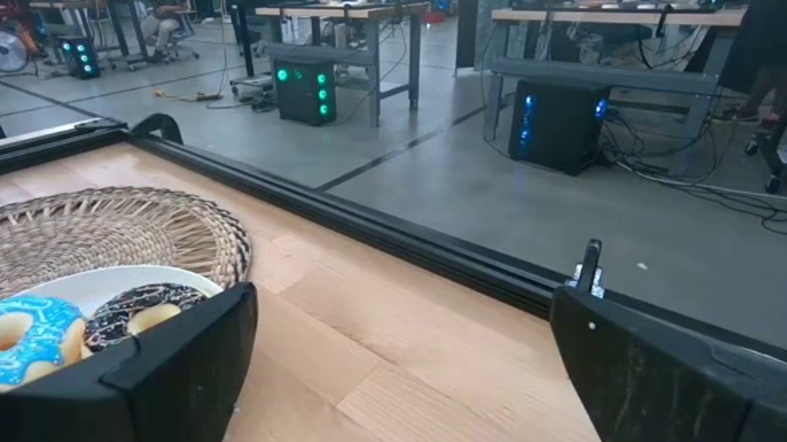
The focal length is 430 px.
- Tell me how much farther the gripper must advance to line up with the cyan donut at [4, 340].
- 132 millimetres
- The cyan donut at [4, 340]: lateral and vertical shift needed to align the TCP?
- Left 234 millimetres, then down 96 millimetres
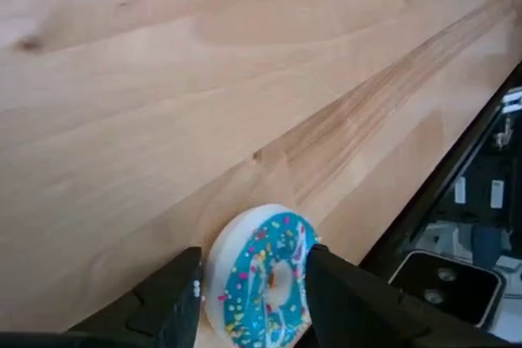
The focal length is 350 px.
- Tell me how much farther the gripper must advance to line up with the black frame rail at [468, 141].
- 206 millimetres
